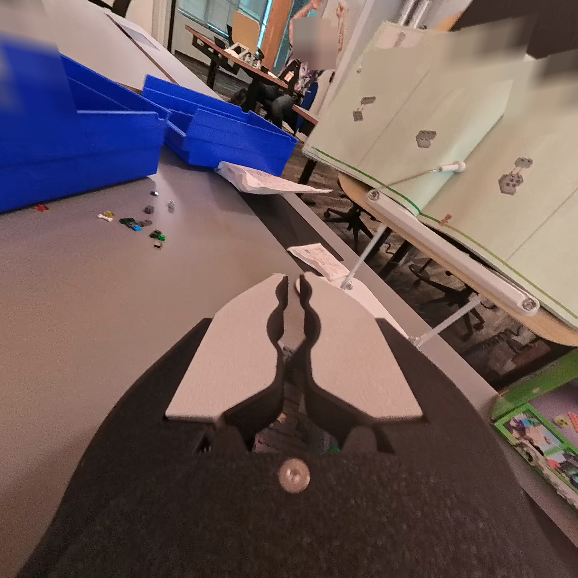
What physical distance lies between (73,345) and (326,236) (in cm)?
49.3

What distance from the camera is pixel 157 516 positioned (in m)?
0.04

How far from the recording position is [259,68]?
2875 mm

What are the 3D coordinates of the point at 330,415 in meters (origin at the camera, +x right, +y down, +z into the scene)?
(0.011, 0.034, 0.069)

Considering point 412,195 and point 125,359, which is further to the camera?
point 412,195

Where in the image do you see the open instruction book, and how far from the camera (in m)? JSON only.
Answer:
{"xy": [470, 171], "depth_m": 0.271}

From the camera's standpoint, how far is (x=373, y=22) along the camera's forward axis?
4.04 meters

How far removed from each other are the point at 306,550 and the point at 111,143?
0.45 metres

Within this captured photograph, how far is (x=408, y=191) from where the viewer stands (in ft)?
0.94

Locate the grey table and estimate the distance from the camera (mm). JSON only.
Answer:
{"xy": [68, 301], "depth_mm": 244}

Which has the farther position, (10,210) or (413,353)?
(10,210)

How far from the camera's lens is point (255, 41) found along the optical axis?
2.64m

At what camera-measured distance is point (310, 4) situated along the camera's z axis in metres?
4.13

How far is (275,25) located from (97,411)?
4904 millimetres

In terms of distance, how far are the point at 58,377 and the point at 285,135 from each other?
695 millimetres

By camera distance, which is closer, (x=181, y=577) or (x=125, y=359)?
(x=181, y=577)

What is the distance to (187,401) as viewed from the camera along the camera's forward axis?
6.7cm

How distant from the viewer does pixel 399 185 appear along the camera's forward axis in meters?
0.29

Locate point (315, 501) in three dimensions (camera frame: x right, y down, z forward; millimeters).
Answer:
(5, 38, 45)
